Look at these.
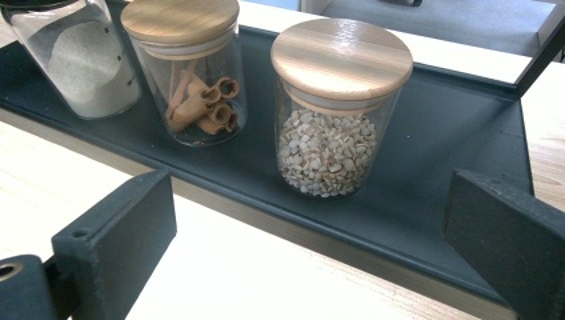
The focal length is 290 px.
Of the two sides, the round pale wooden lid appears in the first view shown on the left.
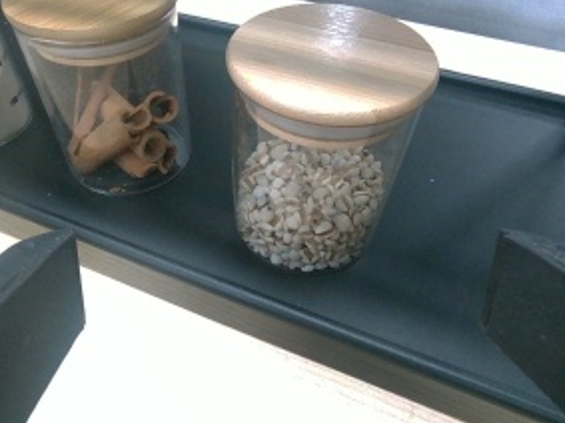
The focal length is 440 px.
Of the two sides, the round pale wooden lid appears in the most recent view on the left.
